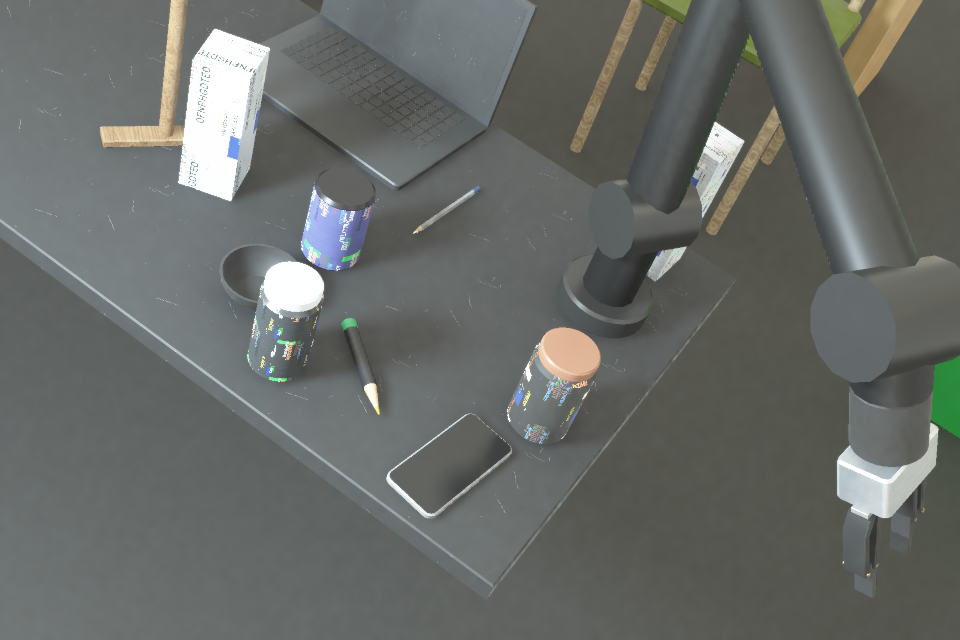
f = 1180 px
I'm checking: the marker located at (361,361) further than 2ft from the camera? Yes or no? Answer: yes
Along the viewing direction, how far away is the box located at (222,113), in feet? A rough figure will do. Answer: 5ft
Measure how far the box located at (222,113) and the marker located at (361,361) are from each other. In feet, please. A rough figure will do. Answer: 1ft
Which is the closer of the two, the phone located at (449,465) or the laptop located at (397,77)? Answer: the phone
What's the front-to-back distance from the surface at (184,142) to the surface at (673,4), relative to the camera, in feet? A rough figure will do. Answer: 3ft
